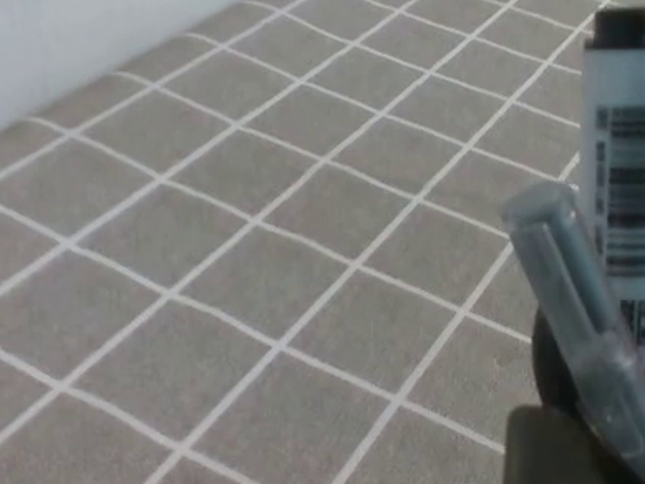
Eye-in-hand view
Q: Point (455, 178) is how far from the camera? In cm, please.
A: about 37.4 cm
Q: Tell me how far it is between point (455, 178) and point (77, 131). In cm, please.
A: about 13.9 cm
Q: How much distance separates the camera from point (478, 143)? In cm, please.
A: about 39.6 cm
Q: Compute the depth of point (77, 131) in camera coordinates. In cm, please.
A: about 36.7 cm
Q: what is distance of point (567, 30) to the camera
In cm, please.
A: about 48.9 cm
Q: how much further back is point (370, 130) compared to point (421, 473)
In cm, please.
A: about 13.5 cm
